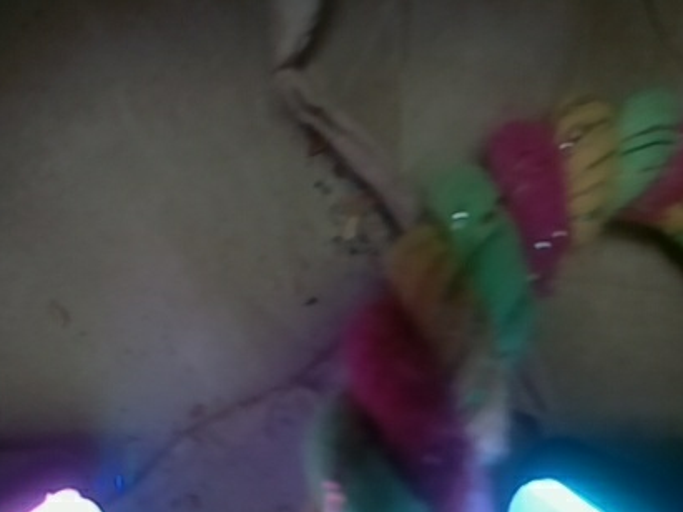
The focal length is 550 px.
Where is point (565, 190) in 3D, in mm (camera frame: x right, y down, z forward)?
(26, -8, 67)

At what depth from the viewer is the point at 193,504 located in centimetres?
6.7

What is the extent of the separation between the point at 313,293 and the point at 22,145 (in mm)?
41

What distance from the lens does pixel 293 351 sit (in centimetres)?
7.1

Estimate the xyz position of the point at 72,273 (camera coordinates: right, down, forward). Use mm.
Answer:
(-34, 2, 66)

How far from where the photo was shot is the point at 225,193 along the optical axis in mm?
70

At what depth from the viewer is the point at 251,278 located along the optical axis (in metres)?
0.07

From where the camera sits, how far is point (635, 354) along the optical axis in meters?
0.08

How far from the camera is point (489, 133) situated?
76 mm

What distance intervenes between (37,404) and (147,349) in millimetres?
15

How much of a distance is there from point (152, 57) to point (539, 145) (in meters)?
0.05

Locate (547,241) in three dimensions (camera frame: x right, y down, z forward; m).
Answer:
(0.024, -0.002, 0.065)

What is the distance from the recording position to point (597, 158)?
6.9 centimetres

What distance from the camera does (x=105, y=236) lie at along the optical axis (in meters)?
0.07

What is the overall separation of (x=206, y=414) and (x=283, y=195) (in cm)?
3.0

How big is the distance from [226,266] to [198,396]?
0.056 ft

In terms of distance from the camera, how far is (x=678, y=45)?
0.08 metres
